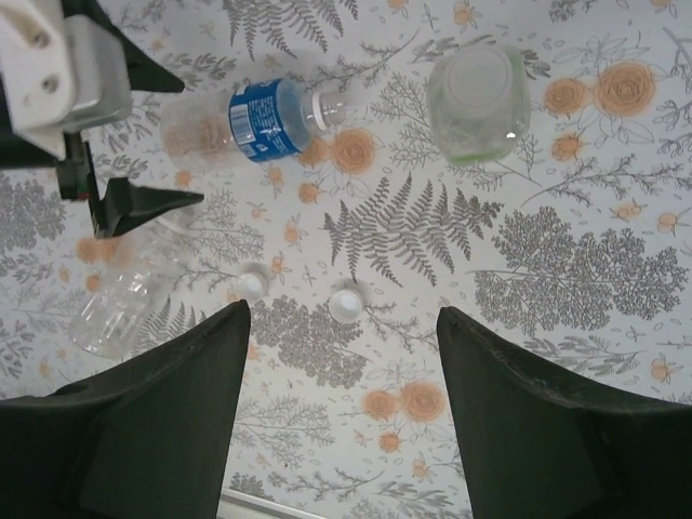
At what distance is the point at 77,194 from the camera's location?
289mm

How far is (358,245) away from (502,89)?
0.711ft

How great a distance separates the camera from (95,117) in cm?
20.4

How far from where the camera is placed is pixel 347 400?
1.364 feet

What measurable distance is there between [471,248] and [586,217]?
0.091m

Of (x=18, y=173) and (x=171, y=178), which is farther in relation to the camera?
(x=18, y=173)

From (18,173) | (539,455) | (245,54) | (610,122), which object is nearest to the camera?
(539,455)

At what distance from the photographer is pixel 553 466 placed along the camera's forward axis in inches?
2.60

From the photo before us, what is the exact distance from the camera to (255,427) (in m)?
0.450

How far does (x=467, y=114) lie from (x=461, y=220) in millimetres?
166

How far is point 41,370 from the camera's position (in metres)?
0.533

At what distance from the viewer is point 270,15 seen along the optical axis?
39.0 centimetres

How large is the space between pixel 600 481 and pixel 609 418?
0.040 feet

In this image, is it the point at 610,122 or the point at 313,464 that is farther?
the point at 313,464

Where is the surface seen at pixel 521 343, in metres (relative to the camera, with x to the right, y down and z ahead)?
(0.149, 0.073, 0.362)

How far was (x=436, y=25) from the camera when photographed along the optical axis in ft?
1.149

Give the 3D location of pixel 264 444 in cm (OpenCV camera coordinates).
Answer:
(-8.9, 19.9, 45.0)
